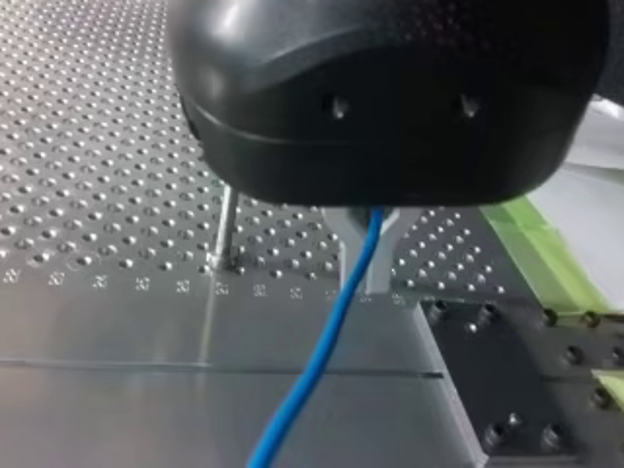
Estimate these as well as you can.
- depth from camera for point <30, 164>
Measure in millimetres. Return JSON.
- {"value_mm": 366}
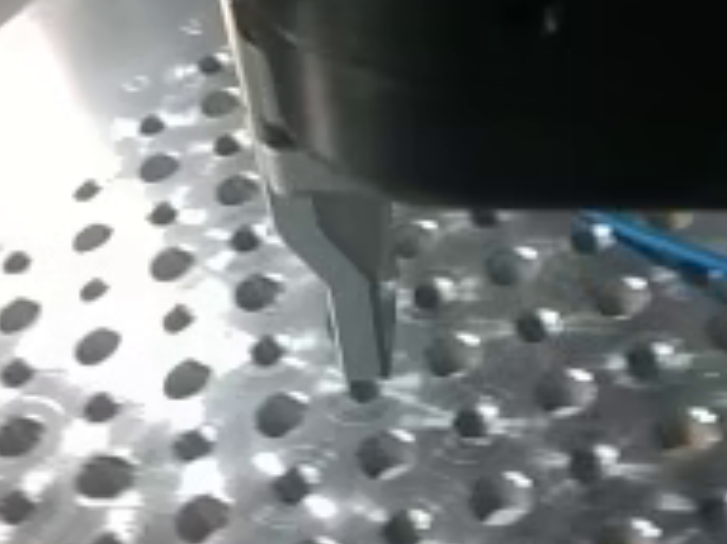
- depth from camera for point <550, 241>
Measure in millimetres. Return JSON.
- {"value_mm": 194}
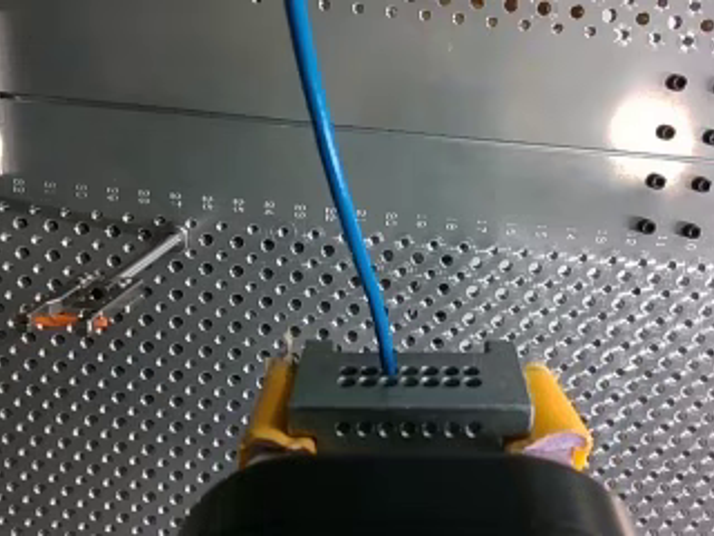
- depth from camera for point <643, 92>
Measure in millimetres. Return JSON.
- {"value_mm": 410}
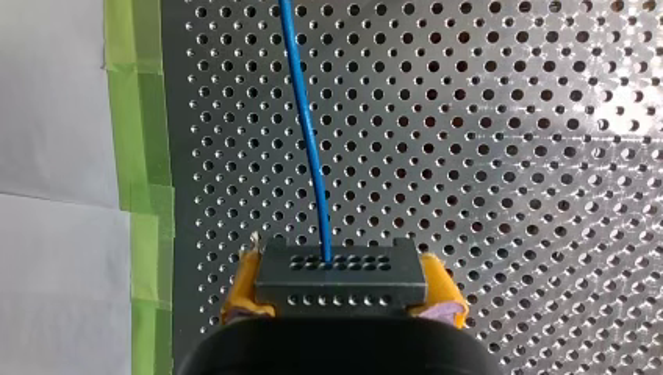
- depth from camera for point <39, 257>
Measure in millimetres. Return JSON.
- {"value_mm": 449}
